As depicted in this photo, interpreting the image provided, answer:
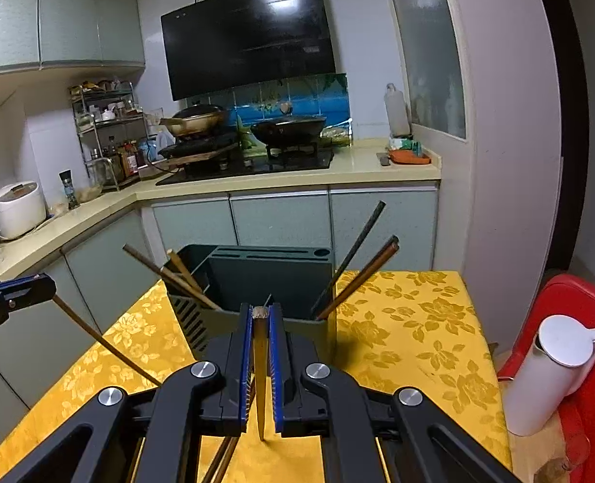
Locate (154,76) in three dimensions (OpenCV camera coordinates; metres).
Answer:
(-0.816, -0.986, 1.409)

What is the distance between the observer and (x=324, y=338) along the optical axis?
322 mm

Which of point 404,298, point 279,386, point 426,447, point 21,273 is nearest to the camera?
point 426,447

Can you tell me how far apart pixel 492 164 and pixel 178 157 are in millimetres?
1172

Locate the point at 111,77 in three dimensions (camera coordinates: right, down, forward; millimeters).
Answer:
(-1003, -927, 1224)

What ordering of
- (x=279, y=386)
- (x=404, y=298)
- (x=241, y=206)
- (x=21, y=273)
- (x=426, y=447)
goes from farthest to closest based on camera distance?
(x=241, y=206) > (x=21, y=273) > (x=404, y=298) > (x=279, y=386) > (x=426, y=447)

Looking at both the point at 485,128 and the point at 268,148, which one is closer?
the point at 485,128

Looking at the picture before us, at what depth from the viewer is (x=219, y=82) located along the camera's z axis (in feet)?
4.19

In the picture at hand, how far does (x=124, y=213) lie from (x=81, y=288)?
14.83 inches

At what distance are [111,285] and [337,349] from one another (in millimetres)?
970

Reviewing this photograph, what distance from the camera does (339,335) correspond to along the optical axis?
44.2 centimetres

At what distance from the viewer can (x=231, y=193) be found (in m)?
1.06

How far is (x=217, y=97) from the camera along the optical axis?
1.44 m

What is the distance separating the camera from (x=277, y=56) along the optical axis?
118.9 cm

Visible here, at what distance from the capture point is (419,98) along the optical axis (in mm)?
1092

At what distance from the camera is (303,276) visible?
0.34m

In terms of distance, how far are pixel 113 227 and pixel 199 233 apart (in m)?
0.36

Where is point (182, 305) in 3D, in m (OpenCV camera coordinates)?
(-0.147, 0.084, 0.358)

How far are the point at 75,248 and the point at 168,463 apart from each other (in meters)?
1.06

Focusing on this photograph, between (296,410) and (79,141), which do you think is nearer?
(296,410)

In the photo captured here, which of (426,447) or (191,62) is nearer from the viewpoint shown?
(426,447)

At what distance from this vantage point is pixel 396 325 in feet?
1.46

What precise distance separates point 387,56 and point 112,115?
1434 mm
